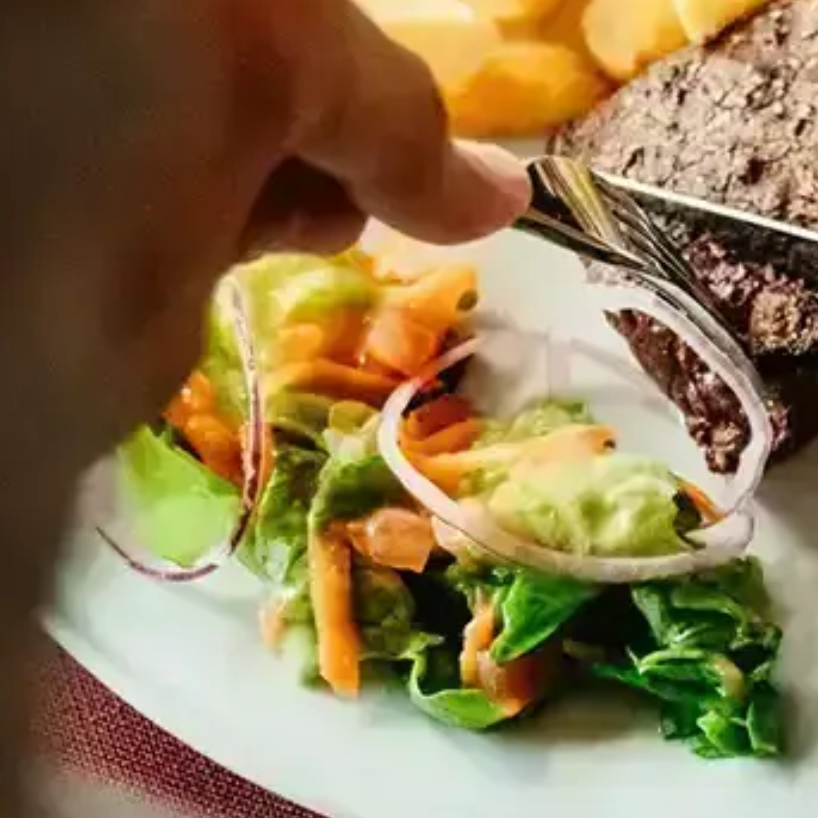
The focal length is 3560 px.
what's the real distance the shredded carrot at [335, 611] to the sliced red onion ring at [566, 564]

About 4.1 centimeters

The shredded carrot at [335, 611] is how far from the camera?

About 58.2 centimeters

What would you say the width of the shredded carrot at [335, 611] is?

About 0.7 centimeters

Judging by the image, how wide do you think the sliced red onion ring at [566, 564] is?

About 6.0 centimeters

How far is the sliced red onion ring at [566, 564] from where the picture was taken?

About 57.2 centimeters

